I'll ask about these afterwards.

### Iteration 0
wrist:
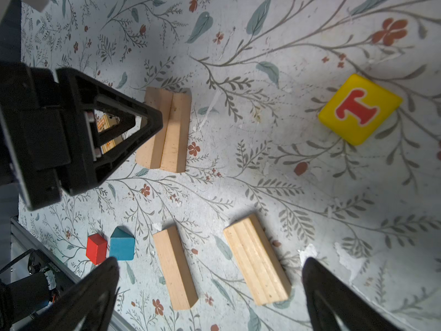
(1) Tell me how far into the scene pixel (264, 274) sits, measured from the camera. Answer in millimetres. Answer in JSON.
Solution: {"result_mm": 147}

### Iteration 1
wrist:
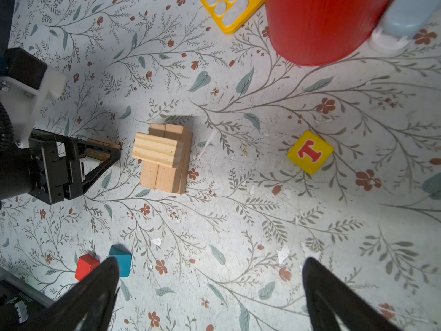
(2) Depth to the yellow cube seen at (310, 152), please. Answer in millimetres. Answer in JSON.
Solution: {"result_mm": 176}

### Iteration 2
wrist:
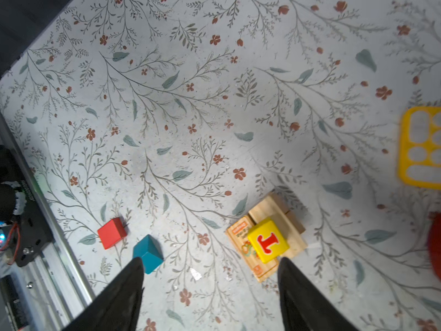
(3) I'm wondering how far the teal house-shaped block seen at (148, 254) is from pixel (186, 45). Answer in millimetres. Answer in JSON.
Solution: {"result_mm": 296}
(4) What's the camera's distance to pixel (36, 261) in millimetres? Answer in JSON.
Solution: {"result_mm": 291}

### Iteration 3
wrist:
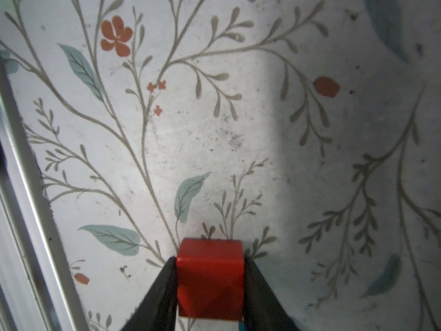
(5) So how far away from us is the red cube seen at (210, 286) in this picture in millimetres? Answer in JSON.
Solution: {"result_mm": 84}
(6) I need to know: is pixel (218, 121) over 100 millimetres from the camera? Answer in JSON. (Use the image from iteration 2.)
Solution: {"result": true}
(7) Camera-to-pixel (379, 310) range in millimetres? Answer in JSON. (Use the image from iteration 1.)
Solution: {"result_mm": 169}

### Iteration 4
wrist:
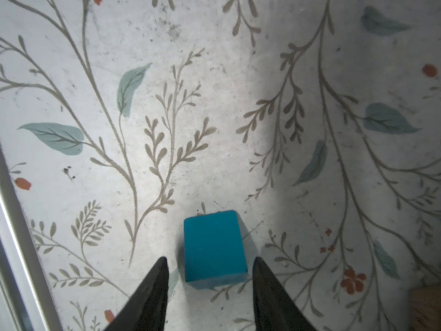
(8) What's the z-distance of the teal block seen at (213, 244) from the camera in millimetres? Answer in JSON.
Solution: {"result_mm": 96}
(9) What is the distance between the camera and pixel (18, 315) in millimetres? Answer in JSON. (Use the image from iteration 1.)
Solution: {"result_mm": 311}
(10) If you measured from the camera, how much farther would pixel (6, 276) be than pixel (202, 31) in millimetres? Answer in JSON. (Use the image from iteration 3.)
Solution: {"result_mm": 24}
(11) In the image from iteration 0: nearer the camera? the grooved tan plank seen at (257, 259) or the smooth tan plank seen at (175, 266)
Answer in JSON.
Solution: {"result": "grooved tan plank"}
